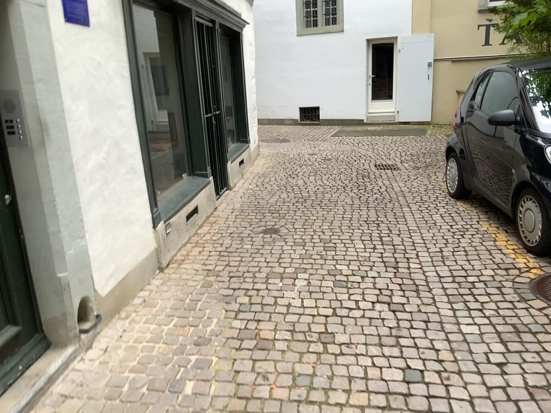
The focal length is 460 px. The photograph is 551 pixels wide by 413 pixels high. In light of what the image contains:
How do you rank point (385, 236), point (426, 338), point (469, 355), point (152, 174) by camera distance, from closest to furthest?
point (469, 355)
point (426, 338)
point (152, 174)
point (385, 236)

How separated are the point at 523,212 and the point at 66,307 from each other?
3538 mm

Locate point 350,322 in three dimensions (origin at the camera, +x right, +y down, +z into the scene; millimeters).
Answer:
(504, 731, 2881)

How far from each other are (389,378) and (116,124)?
231 cm

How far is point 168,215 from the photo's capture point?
4.02 m

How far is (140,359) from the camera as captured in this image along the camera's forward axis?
2572 mm

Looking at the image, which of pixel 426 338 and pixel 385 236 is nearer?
pixel 426 338

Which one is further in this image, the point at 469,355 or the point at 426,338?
the point at 426,338

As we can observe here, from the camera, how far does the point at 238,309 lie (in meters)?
3.10

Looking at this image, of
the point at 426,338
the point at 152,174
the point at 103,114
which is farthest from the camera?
the point at 152,174

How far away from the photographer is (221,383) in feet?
7.72

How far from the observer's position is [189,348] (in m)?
2.67

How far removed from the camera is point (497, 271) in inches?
138

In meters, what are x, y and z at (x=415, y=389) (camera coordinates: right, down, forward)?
(0.71, 0.90, 2.25)

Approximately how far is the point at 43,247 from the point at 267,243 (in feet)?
7.47

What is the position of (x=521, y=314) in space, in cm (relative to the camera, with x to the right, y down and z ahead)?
(157, 68, 287)

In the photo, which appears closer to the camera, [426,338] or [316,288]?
[426,338]

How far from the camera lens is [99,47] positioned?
9.41ft

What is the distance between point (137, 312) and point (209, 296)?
0.50 meters

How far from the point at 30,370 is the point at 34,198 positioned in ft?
2.94

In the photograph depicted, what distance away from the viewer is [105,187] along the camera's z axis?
290 centimetres

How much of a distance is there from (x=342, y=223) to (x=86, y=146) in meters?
2.90

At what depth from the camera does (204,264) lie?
3873mm
